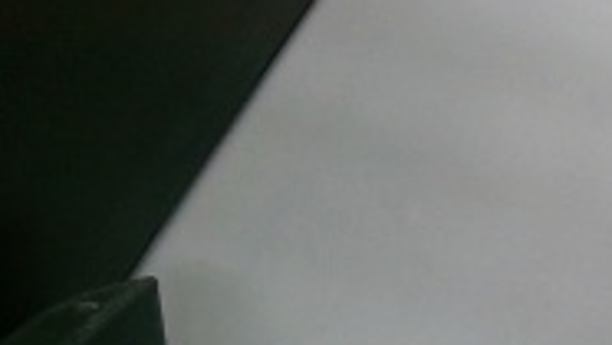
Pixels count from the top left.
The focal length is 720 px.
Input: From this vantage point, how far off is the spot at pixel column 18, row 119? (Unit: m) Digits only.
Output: 0.093
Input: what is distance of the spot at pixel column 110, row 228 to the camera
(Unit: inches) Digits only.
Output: 4.3
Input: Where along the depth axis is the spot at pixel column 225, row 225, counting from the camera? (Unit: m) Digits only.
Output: 0.117
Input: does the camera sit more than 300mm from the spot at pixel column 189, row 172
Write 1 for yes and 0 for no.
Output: 0
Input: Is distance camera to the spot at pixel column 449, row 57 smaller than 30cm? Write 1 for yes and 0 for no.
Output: 1
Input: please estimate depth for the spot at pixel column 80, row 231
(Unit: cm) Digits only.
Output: 10.4
